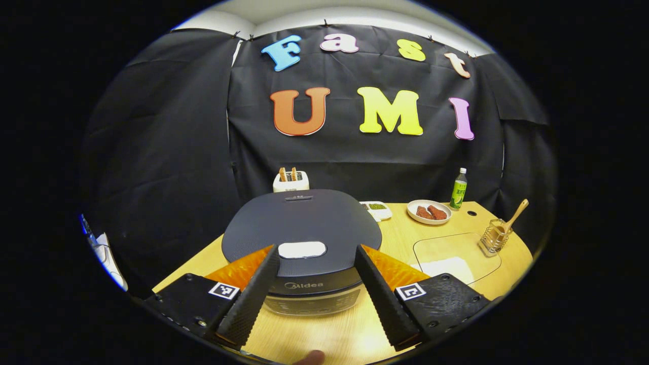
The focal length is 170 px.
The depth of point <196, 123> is 55 centimeters.
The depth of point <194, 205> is 60 centimeters.
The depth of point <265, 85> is 69 centimeters.
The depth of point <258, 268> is 10 centimeters.
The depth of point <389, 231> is 44 centimeters.
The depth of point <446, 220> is 42 centimeters.
